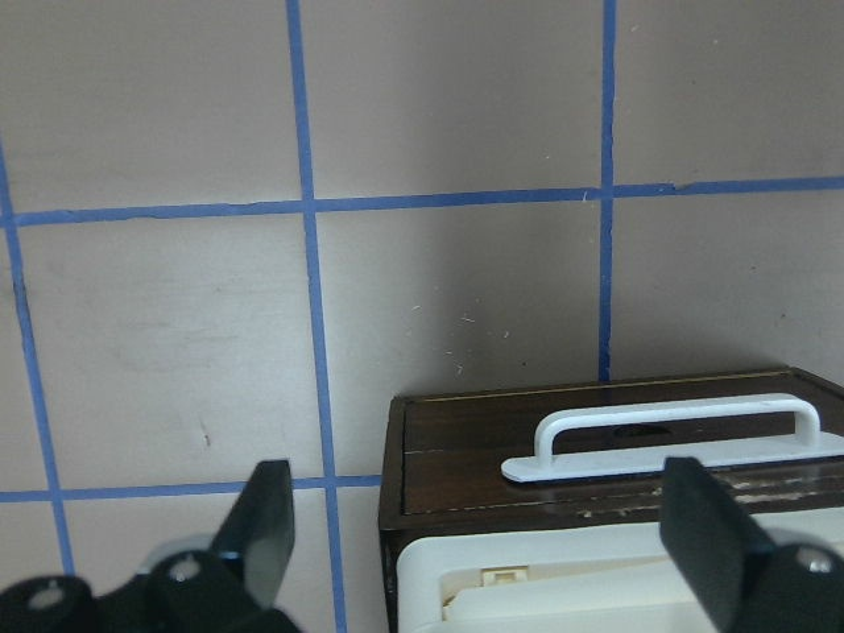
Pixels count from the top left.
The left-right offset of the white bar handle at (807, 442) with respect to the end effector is 20.3 cm to the right.
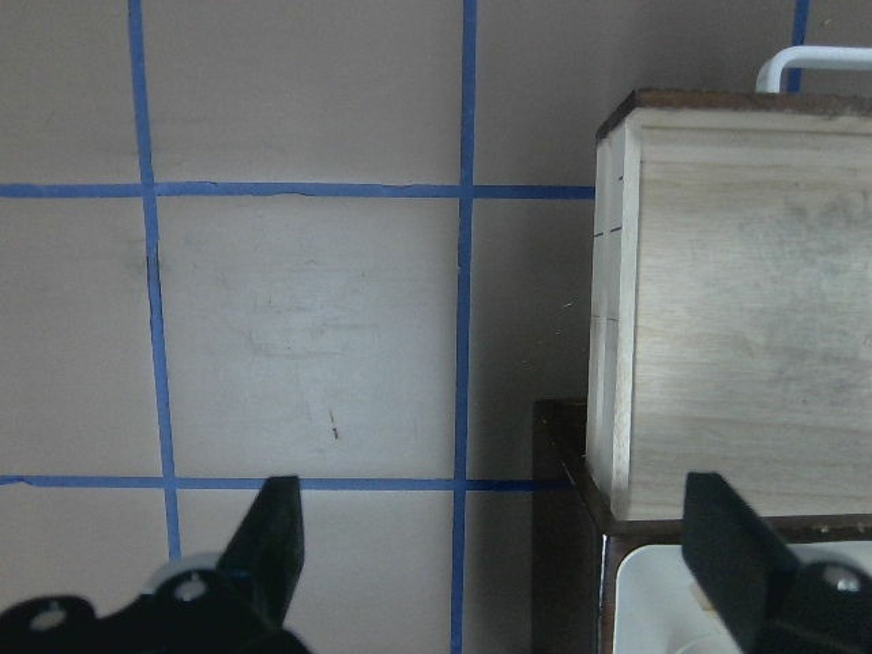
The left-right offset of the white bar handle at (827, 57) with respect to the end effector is 18.7 cm to the right.
